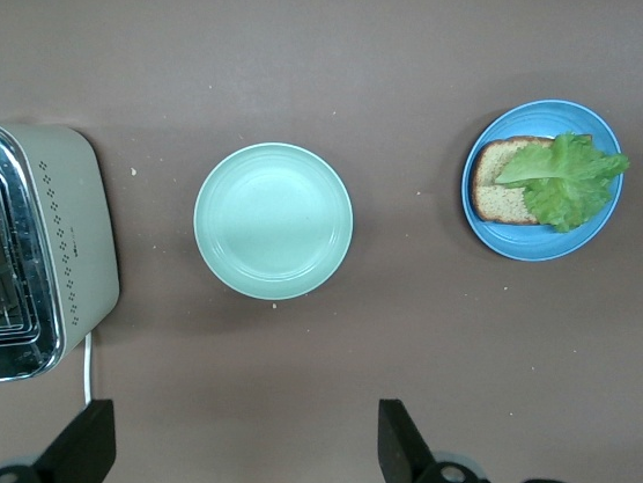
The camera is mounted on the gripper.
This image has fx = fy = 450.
> To push the toaster toward the gripper, which side of it should your hand go on, right or left, as seen from the camera?
left
> On which side of the toaster, right or left as the camera sees it, should a brace go so it doesn't tip when the gripper pushes it sideways?
left
